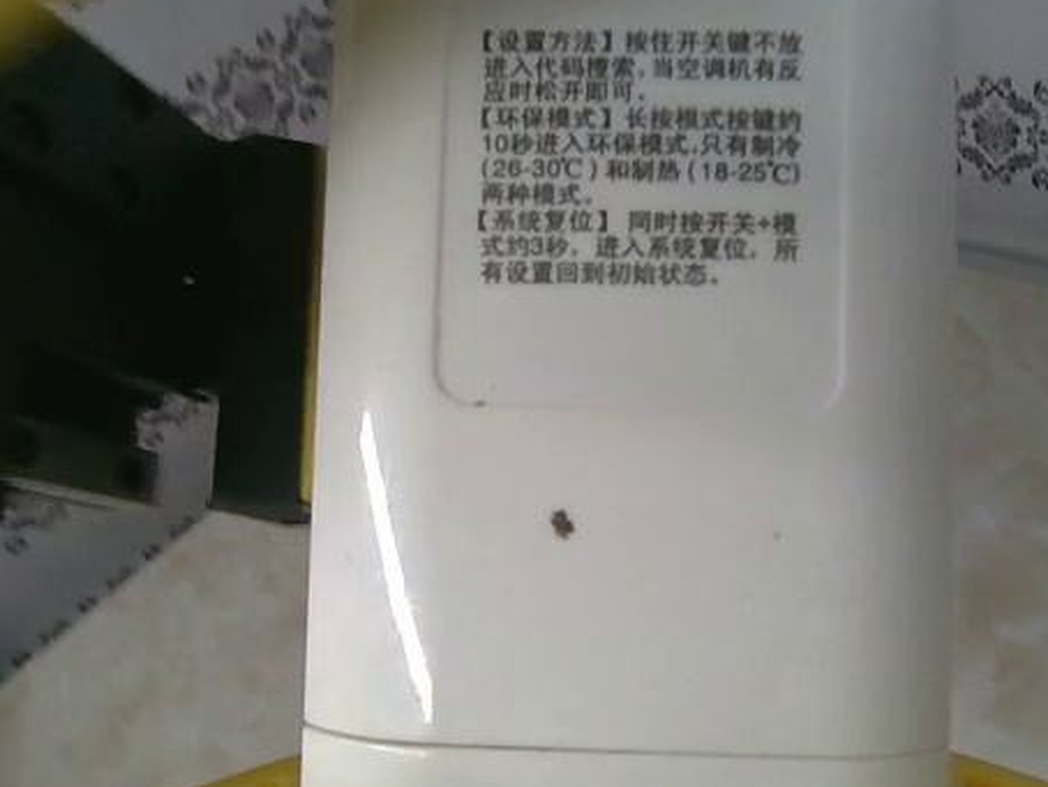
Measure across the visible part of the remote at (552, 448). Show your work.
Actual size ≈ 5.2 cm
Endpoints: (317, 447), (945, 452)
Size in pixels = sqrt((945 - 317)^2 + (452 - 447)^2) = 628 px
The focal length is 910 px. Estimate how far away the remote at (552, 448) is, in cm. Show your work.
Depth = focal length * actual size / size in pixels = 910 * 5.2 / 628 = 7.5 cm
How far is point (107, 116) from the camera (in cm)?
12.8
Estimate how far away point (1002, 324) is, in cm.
53.8
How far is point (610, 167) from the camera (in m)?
0.073
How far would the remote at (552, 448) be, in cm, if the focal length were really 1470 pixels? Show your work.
Depth = focal length * actual size / size in pixels = 1470 * 5.2 / 628 = 12.2 cm
